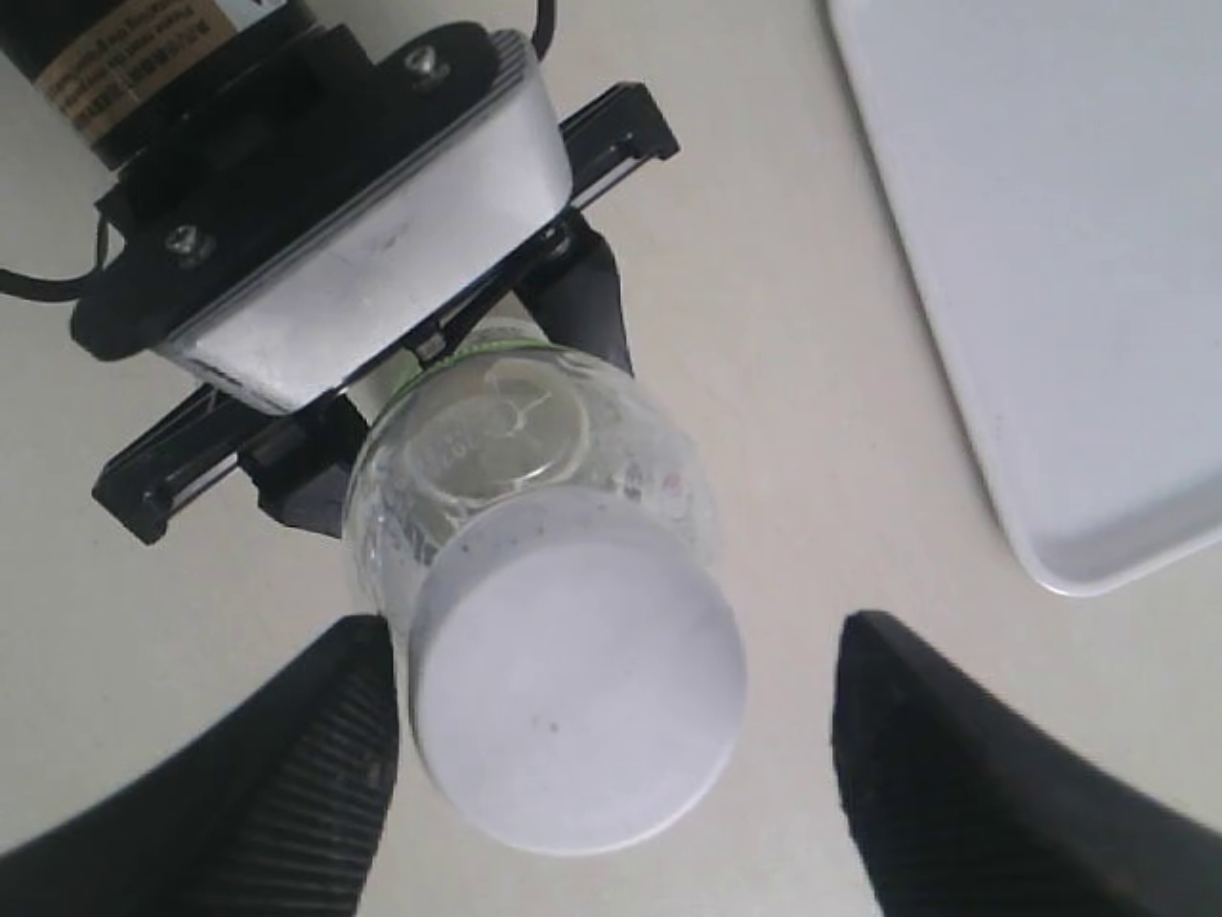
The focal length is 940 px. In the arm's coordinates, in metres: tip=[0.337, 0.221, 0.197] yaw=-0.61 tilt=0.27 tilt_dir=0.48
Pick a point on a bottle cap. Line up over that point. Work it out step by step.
Bottle cap: pixel (579, 717)
Where the gripper would land: (620, 683)
Gap right in the picture: about -0.007 m
Gap up in the picture: about 0.003 m
Picture right, in the arm's axes = (cos(yaw), sin(yaw)) = (cos(-0.61), sin(-0.61)) = (0.820, -0.573)
Picture up, in the arm's axes = (-sin(yaw), cos(yaw)) = (0.573, 0.820)
Move = gap right * picture right + gap up * picture up = -0.007 * (0.820, -0.573) + 0.003 * (0.573, 0.820) = (-0.004, 0.006) m
Goal = tip + move = (0.337, 0.221) + (-0.004, 0.006) = (0.333, 0.227) m
Distance to move = sqrt((-0.004)^2 + 0.006^2) = 0.007 m
Lined up before moving (within 0.02 m)? 0.007 < 0.02, so yes
